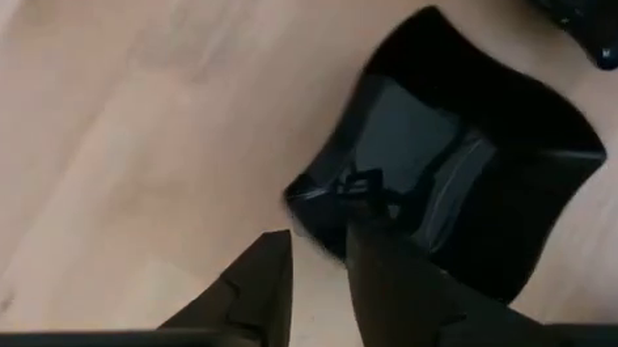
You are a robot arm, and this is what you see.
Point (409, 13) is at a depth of 0.174 m.
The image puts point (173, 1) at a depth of 0.160 m.
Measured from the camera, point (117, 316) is 0.169 m away.
